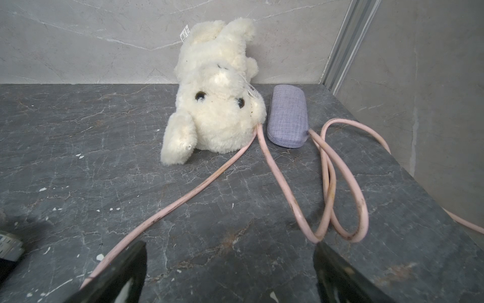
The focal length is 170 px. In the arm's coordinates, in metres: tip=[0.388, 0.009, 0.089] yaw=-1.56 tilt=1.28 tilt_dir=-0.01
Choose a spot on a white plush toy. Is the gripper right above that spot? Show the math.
White plush toy: pixel (217, 104)
Where the gripper would land: (229, 283)
Gap right in the image: about -0.019 m
Gap up in the image: about 0.141 m
Image right, in the arm's axes = (cos(yaw), sin(yaw)) = (cos(-1.56), sin(-1.56)) = (0.011, -1.000)
Image up, in the arm's axes = (-sin(yaw), cos(yaw)) = (1.000, 0.011)
Move = gap right * image right + gap up * image up = -0.019 * (0.011, -1.000) + 0.141 * (1.000, 0.011) = (0.141, 0.021) m
Target = tip + move = (0.388, 0.009) + (0.141, 0.021) = (0.529, 0.030) m
Length of the move = sqrt(0.141^2 + 0.021^2) = 0.143 m
Lined up (within 0.02 m)? 0.143 >= 0.02, so no
